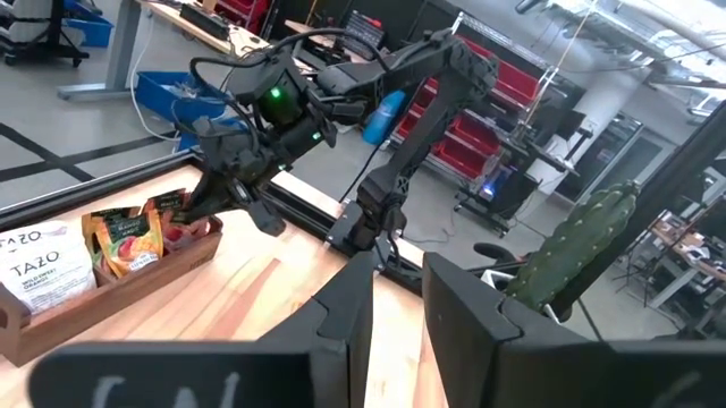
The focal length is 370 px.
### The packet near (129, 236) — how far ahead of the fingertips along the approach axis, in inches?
10.9 in in the pointing direction.

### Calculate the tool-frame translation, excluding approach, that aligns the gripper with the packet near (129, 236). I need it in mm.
The in-plane displacement from the gripper axis to the packet near (129, 236) amounts to 277 mm to the left and 116 mm down.

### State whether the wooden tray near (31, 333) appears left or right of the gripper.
Confirmed: left.

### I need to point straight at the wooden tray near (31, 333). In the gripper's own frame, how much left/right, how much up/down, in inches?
It's 11.6 in to the left and 6.0 in down in the gripper's frame.

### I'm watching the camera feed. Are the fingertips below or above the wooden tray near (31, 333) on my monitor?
In the image, the fingertips are above the wooden tray near (31, 333).

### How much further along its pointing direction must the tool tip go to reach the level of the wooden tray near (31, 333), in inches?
6.2 in from the fingertips.

